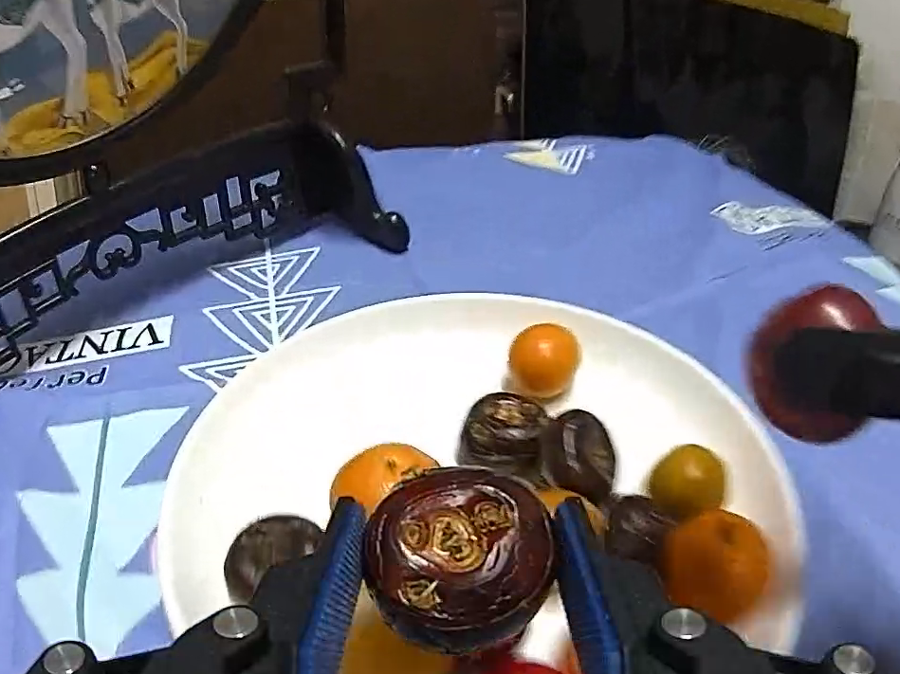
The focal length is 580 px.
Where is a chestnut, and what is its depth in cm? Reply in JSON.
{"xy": [457, 543], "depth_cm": 10.9}
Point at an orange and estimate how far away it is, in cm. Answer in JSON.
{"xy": [715, 556], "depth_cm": 18.1}
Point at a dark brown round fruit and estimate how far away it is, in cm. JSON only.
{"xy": [578, 458], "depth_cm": 22.2}
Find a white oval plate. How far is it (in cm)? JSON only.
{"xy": [394, 373], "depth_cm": 29.6}
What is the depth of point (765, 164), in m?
1.260
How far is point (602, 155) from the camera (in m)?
0.593
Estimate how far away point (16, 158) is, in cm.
24.5
